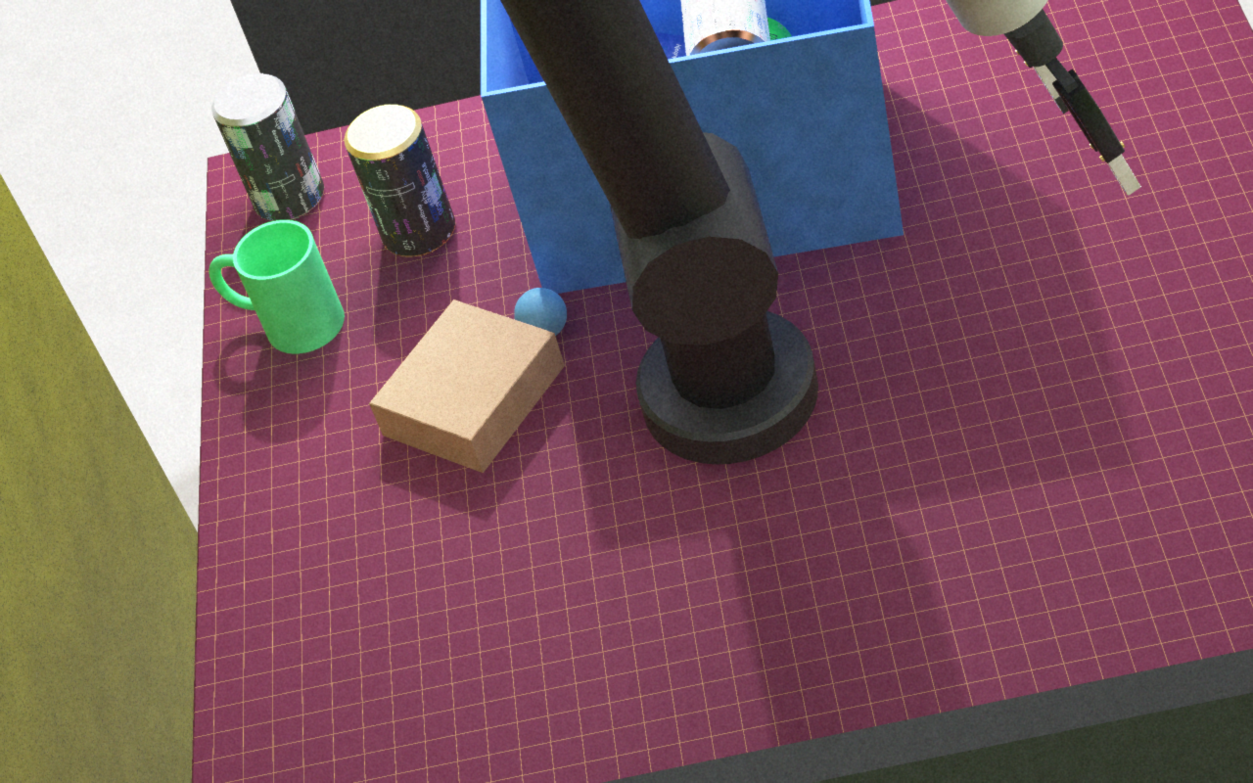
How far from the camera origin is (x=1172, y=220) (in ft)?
5.767

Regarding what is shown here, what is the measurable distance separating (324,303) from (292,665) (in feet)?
1.106

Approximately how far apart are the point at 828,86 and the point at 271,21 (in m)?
0.890

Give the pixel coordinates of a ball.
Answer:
[541, 309]

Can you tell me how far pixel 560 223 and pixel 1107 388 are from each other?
45.1 cm

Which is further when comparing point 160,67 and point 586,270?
point 160,67

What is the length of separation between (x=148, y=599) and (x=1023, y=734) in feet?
4.849

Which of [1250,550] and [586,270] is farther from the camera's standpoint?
[586,270]

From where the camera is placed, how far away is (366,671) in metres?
1.617

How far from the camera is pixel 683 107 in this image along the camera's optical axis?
1.488m

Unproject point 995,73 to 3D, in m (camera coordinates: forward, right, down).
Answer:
(1.912, 0.318, -0.274)

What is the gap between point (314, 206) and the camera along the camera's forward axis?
6.442ft

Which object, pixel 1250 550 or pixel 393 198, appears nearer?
pixel 1250 550

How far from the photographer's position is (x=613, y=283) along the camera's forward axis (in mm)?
1832

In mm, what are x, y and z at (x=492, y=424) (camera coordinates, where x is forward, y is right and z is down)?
(1713, -103, 25)

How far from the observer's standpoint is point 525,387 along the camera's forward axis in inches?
68.43

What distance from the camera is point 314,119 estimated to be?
97.71 inches

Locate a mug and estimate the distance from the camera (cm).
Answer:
(284, 286), 179.2 cm

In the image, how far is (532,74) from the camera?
191.6 centimetres
